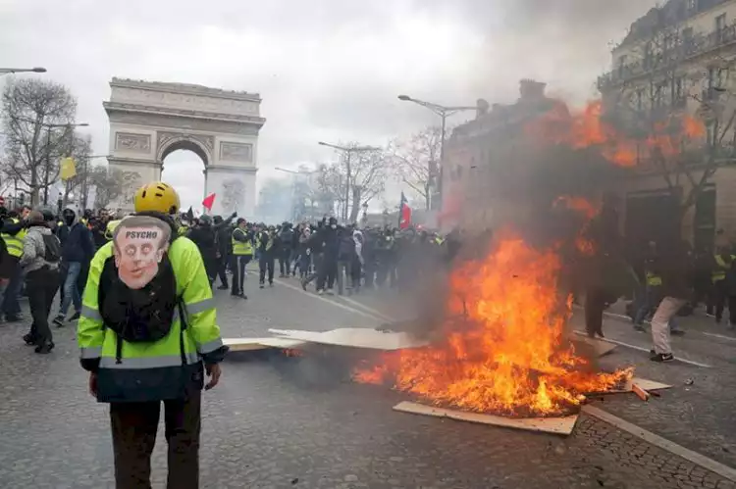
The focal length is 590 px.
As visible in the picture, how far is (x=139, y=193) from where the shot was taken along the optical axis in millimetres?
2873

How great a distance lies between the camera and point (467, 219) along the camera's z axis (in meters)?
9.71

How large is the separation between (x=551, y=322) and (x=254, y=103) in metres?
47.4

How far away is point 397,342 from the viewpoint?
6.20 metres

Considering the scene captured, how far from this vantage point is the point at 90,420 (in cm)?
449

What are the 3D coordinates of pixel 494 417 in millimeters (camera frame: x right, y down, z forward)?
(993, 1368, 4641)

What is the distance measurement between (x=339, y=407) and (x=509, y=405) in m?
1.42

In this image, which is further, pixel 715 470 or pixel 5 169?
pixel 5 169

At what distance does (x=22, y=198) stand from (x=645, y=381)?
29.6 metres

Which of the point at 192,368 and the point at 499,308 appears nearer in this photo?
the point at 192,368

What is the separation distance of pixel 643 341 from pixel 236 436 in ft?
22.7

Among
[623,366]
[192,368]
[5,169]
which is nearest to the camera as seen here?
[192,368]

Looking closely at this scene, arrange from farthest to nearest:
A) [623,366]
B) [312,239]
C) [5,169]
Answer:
[5,169], [312,239], [623,366]

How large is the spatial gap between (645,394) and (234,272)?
952 cm

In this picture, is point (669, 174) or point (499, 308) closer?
point (499, 308)

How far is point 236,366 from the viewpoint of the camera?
6438 millimetres

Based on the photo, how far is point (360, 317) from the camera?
34.2 feet

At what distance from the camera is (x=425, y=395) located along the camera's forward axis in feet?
17.2

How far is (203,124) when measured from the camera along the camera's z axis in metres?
49.6

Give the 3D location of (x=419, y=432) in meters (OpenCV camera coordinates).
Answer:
(0.38, 1.40, 4.37)

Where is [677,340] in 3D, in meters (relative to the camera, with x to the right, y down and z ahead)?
(4.89, 1.52, 9.31)

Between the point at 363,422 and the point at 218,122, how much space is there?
48012mm

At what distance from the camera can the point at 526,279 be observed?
6.20 metres
